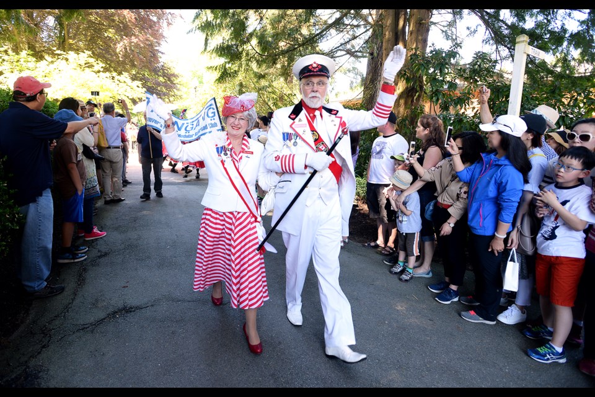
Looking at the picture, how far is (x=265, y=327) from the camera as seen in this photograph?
3328 millimetres

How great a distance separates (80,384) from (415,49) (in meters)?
6.45

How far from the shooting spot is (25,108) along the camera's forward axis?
3445mm

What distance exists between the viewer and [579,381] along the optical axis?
2689 mm

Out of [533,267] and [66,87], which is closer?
[533,267]

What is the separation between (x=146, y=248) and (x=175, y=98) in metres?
20.1

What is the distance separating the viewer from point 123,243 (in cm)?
550

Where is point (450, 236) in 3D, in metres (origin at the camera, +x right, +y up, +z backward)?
(1.73, -0.43, -4.03)

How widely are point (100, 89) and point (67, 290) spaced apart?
26.8 feet

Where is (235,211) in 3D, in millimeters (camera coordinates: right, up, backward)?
(-534, -114, -3051)

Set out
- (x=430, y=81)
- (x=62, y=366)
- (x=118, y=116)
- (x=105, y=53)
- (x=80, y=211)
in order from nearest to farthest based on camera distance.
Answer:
(x=62, y=366) → (x=80, y=211) → (x=430, y=81) → (x=118, y=116) → (x=105, y=53)

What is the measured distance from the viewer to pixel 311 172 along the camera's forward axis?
3.02m

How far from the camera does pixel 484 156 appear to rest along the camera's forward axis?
11.9 ft

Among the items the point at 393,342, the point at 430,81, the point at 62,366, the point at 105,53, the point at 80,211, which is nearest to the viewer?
the point at 62,366

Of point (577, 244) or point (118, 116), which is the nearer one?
point (577, 244)

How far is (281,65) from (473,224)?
25.8 ft

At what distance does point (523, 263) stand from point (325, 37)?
27.0ft

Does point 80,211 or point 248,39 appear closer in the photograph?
point 80,211

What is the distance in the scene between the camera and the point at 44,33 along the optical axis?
12578 millimetres

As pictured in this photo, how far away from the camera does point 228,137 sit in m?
3.10

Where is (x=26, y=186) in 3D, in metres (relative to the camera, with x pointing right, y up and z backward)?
(-2.72, 0.12, -3.57)

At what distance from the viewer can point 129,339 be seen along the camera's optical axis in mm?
3025

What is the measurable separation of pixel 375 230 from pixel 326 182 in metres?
3.82
